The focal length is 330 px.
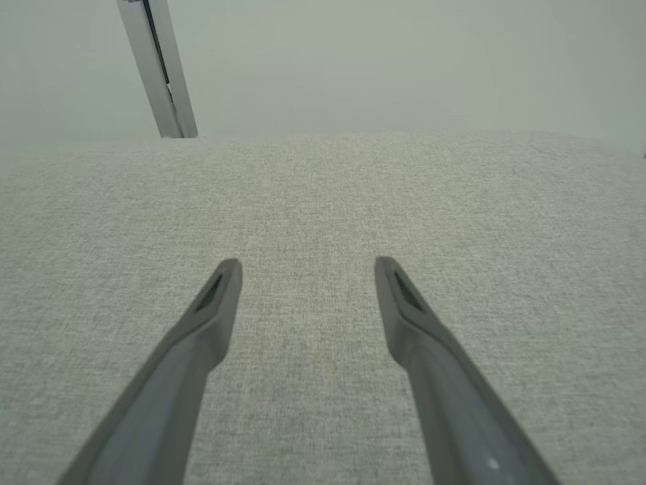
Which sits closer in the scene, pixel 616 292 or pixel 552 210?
pixel 616 292

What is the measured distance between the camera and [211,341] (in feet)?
0.261

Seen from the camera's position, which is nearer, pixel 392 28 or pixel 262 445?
pixel 262 445

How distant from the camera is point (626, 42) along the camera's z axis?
55.9cm

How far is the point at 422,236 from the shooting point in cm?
19.7

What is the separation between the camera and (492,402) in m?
0.066

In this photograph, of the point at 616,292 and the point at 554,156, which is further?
the point at 554,156

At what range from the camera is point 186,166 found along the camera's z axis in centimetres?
26.5

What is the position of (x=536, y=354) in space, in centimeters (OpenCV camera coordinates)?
(8.8, 4.6, 14.2)

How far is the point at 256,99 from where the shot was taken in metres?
0.590

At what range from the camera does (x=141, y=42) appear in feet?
1.706

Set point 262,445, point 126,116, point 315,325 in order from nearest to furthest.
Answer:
point 262,445 → point 315,325 → point 126,116

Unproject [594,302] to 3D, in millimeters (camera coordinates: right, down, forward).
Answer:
(128, 28, 165)

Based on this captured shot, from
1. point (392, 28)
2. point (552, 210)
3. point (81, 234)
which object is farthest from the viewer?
point (392, 28)

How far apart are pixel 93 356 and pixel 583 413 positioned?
0.193 metres

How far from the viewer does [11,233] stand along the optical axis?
0.629ft

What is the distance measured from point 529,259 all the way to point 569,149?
17.7 cm

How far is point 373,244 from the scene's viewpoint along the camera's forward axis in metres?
0.191

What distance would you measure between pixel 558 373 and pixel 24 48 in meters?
0.804

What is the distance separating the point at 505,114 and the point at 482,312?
60.1 centimetres

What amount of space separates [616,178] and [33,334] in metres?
0.385

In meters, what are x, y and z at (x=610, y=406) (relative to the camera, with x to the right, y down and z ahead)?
(0.106, 0.061, 0.127)

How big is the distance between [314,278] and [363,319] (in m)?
0.033
